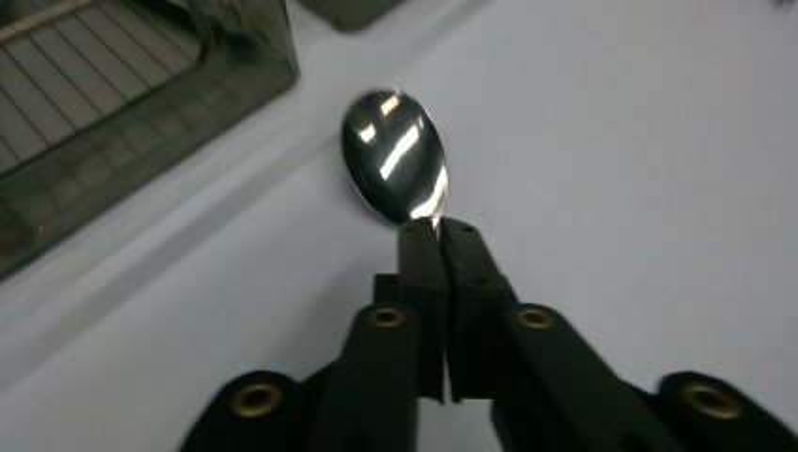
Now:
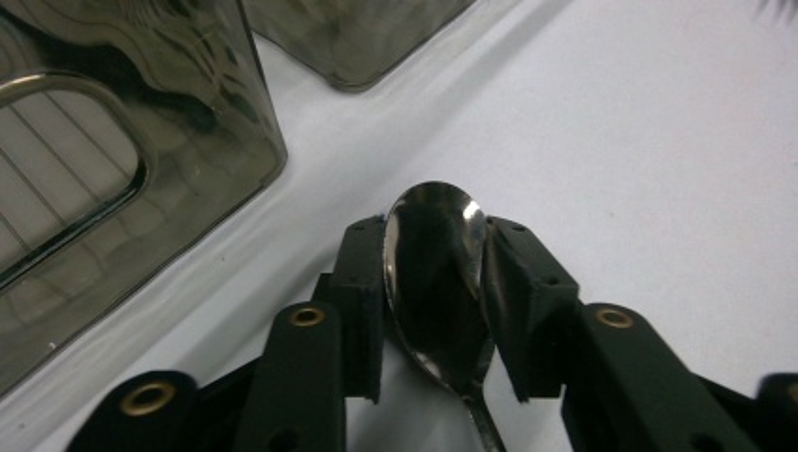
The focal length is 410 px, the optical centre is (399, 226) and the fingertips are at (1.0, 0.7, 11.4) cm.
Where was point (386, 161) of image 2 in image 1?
[373, 80]
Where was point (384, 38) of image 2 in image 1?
out of view
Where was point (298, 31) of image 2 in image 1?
out of view
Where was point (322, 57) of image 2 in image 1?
[328, 4]
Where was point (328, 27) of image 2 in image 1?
out of view
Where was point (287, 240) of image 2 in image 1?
[297, 129]
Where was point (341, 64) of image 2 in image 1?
[342, 11]
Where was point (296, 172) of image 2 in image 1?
[306, 85]
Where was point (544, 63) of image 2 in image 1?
[501, 15]
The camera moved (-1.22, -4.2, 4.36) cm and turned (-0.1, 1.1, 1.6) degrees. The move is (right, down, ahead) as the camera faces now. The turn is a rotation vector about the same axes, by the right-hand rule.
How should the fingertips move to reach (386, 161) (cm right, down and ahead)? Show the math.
Same point in image 1: (373, 80)
Lens distortion: small
Without the rotation = (373, 80) rotated by (0.1, -1.1, -1.6) degrees = (361, 80)
Shift in y = 80 - 161 = -81 px
Pixels from centre = 80 - 226 = -146 px
Depth = (focal length * move down - pixels from centre * move ahead) / shift = (410 * (-4.2) - (-146) * 4.36) / (-81) = (-1722 - (-636.56)) / (-81) = -1085.44 / (-81) = 13.4 cm
Right of the camera = (x - centre x) * depth / focal length = (386 - 399) * 13.4 / 410 = -0.4 cm
Down from the camera = (y - centre y) * depth / focal length = (161 - 226) * 13.4 / 410 = -2.1 cm
From the fingertips = (right, down, depth) - fingertips = (-0.4, -2.1, 13.4) - (1.0, 0.7, 11.4) = (-1.4, -2.8, 2.0) cm
Between the fingers? no
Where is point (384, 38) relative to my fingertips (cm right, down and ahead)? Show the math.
Same point in image 1: out of view, so can't triangulate
Estimated depth ≈ 13.3 cm
Right of the camera = (x - centre x) * depth / focal length = (384 - 399) * 13.3 / 410 = -0.5 cm
Down from the camera = (y - centre y) * depth / focal length = (38 - 226) * 13.3 / 410 = -6.1 cm
From the fingertips = (right, down, depth) - fingertips = (-0.5, -6.1, 13.3) - (1.0, 0.7, 11.4) = (-1.5, -6.8, 1.9) cm
Between the fingers? no
